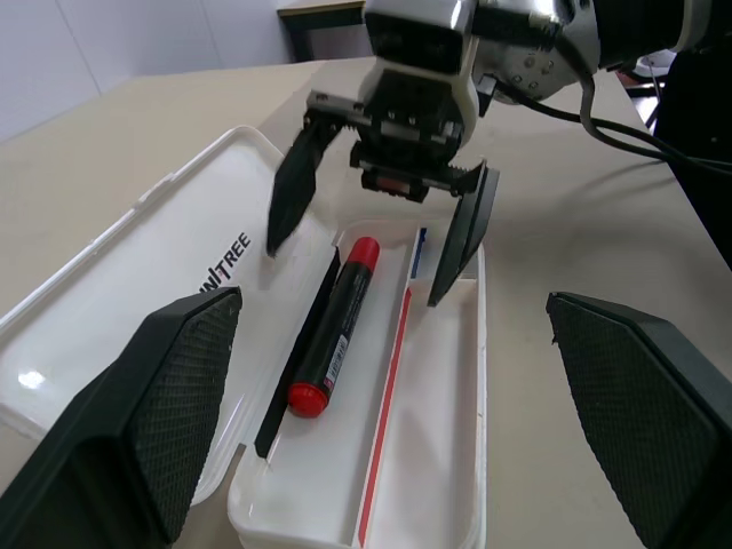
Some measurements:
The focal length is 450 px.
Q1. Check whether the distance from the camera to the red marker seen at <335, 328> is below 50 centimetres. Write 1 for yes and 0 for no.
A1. 1

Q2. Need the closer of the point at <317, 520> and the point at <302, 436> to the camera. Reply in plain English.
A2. Looking at the point at <317, 520> and the point at <302, 436>, the camera sits closer to the point at <317, 520>.

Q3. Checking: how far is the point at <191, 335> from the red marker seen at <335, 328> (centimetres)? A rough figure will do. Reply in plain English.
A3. The real-world distance between the point at <191, 335> and the red marker seen at <335, 328> is approximately 15 centimetres.

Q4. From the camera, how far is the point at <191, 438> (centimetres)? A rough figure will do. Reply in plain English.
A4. The distance between the lens and the point at <191, 438> is 7 centimetres.

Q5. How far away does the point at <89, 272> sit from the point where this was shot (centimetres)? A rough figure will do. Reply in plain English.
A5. The point at <89, 272> appears at a camera distance of 16 centimetres.

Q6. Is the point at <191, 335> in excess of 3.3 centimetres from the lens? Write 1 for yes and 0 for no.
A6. 1

